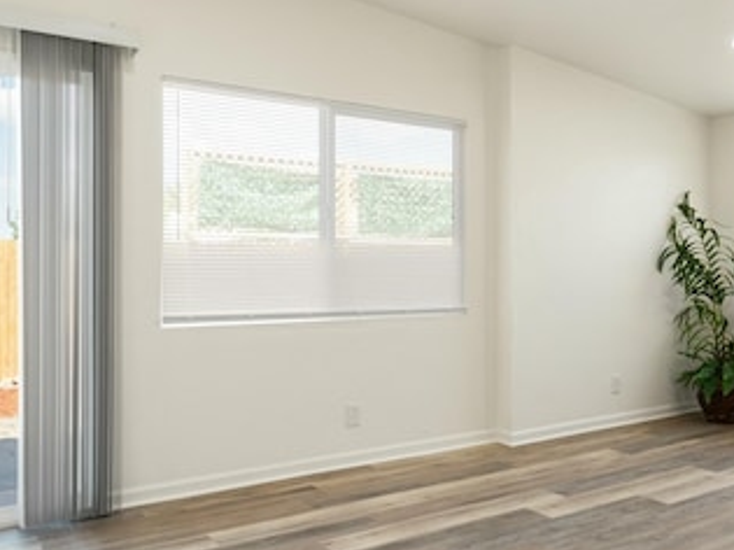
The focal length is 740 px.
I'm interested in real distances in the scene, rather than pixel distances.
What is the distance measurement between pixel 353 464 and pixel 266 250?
1.33 meters

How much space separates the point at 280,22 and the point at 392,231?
4.46 feet

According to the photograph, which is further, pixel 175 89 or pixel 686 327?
pixel 686 327

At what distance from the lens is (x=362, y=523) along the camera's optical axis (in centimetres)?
337

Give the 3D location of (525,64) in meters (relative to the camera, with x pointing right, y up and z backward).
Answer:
(1.06, 1.40, -4.78)

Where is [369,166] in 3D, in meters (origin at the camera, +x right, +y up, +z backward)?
(0.03, 0.66, -4.50)

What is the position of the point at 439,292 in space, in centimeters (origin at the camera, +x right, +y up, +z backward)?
(48, -11, -474)

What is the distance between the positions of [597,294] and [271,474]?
8.50 feet

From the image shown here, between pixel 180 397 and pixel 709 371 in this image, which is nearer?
pixel 180 397

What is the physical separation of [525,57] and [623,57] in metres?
0.65

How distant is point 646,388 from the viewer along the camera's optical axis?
214 inches

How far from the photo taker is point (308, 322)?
4223 millimetres

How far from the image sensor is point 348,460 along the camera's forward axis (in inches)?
170

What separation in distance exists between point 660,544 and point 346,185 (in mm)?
2582

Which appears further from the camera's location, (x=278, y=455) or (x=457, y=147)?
(x=457, y=147)

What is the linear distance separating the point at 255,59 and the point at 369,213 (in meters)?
1.08

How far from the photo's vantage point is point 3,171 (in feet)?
11.8

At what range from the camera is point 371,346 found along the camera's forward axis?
4.44 meters

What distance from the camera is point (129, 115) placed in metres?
3.77

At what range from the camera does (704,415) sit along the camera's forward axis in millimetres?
5419

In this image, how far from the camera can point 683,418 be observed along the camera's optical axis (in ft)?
17.9
